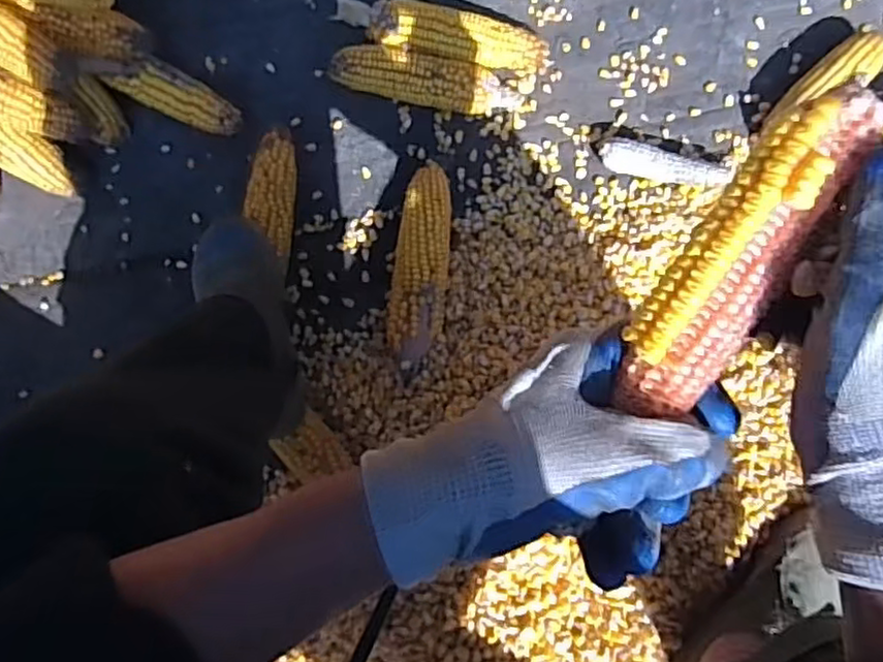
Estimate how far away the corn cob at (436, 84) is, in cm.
77.1
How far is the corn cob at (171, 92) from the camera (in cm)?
79.5
